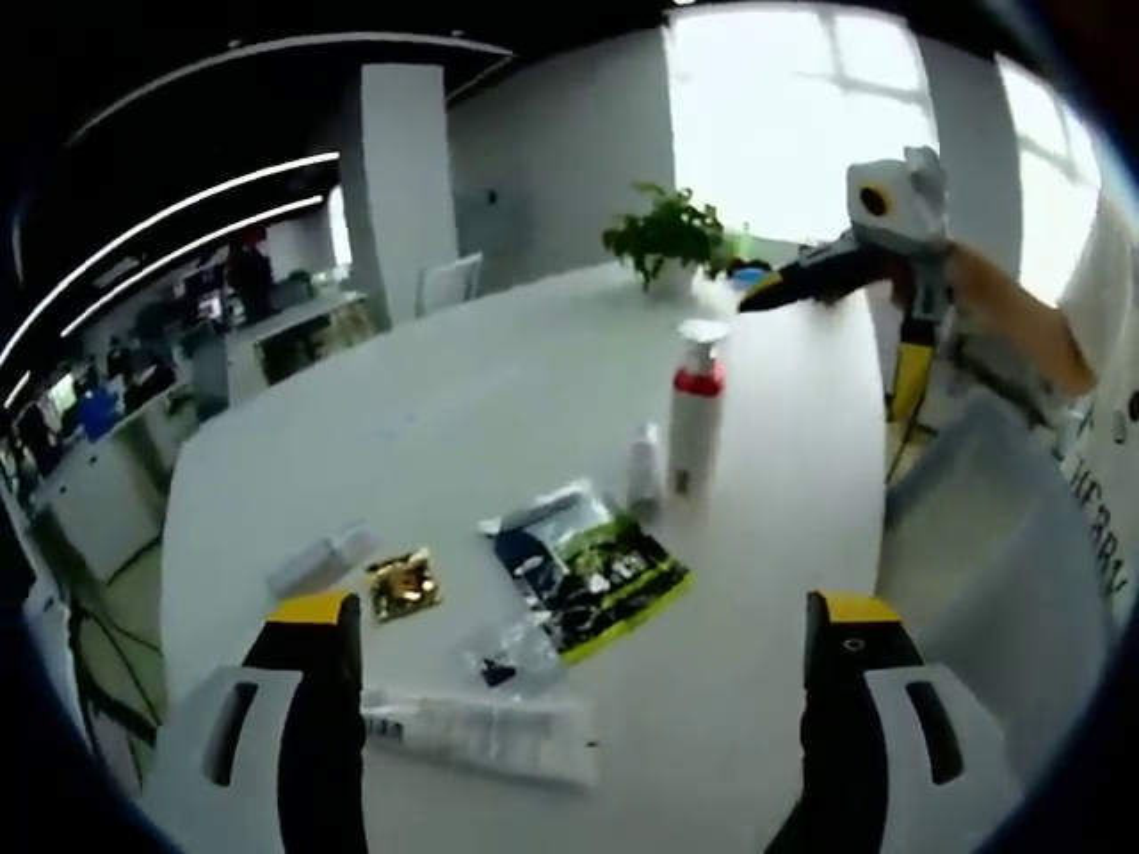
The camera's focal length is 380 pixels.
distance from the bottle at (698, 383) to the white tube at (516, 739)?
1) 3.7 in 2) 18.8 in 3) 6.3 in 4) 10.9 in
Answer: 4
